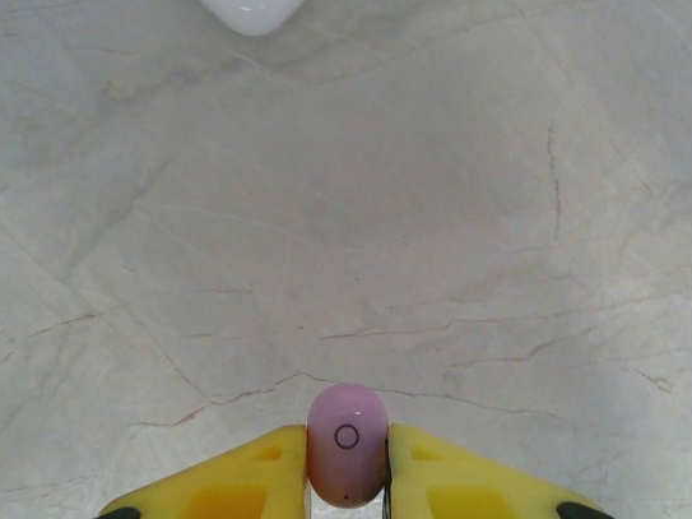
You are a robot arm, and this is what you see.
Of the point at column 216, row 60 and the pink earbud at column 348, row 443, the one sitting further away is the point at column 216, row 60.
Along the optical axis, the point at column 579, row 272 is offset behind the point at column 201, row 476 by thirteen centimetres.
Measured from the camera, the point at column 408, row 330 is nineteen centimetres away.
